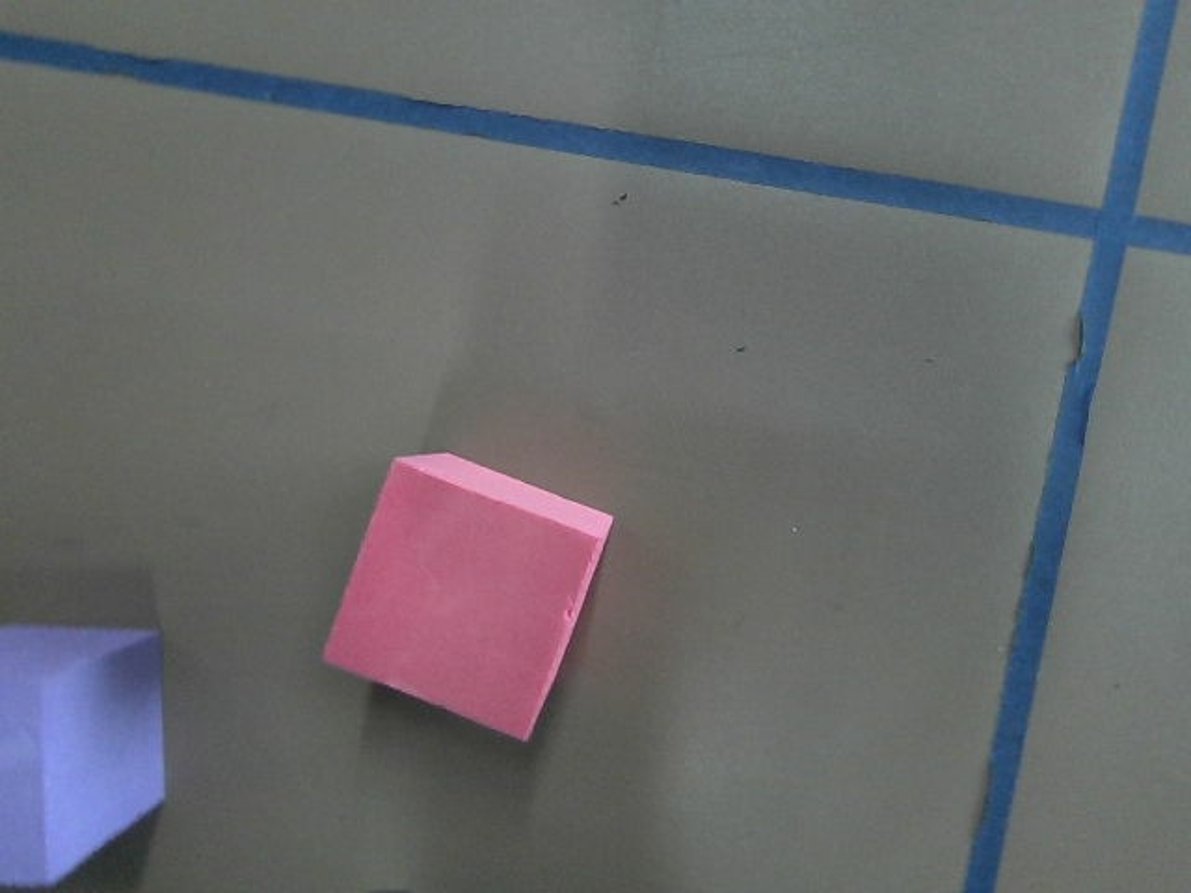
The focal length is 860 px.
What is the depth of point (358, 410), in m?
0.299
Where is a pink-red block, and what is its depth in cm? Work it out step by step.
Position in the image: (473, 572)
Endpoints: (361, 549), (571, 629)
Span in pixels = sqrt((571 - 361)^2 + (629 - 549)^2) = 225 px
Physical span ≈ 6.3 cm
Distance = focal length * physical span / span in pixels = 860 * 6.3 / 225 = 24.1 cm
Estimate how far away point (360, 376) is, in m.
0.299
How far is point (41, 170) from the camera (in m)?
0.308
